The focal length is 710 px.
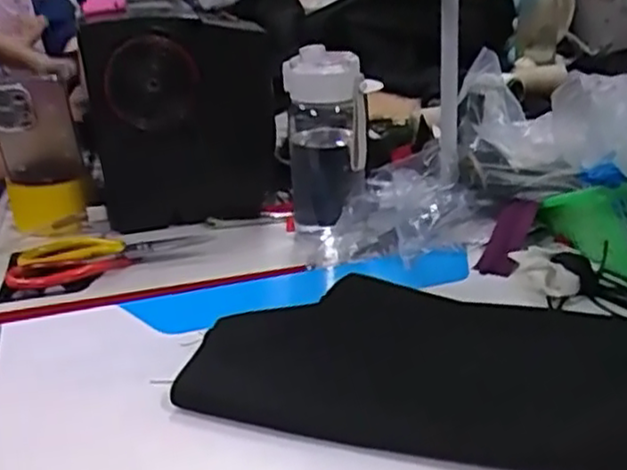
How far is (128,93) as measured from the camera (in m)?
0.692

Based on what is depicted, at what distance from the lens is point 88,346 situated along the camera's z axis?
535 millimetres

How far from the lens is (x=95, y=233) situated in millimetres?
751

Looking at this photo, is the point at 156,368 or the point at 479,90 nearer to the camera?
the point at 156,368

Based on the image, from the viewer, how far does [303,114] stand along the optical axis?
0.659m

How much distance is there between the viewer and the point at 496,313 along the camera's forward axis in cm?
48.0

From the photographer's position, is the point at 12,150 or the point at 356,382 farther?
the point at 12,150

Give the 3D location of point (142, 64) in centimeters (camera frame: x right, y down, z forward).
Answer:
(-15.3, -15.2, 64.0)

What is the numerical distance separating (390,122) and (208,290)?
1.976ft

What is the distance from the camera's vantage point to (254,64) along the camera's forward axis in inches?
31.47

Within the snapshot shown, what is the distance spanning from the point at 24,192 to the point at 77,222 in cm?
6.9

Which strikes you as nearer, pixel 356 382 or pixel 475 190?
pixel 356 382

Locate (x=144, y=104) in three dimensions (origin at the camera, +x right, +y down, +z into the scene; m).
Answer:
(-0.167, -0.129, 0.709)

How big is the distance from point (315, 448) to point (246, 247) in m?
0.315

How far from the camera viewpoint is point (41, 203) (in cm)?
75.6

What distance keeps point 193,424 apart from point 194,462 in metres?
0.024

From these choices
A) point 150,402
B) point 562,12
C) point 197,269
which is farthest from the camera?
point 562,12

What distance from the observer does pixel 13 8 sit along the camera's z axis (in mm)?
2262

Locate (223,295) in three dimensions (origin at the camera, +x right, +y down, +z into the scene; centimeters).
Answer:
(-7.6, 5.1, 61.0)

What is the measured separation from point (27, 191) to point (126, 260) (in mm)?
163

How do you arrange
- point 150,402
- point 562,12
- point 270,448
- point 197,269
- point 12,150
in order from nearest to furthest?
1. point 270,448
2. point 150,402
3. point 197,269
4. point 12,150
5. point 562,12

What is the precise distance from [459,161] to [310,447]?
0.375m

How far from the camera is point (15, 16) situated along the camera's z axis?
2267 mm
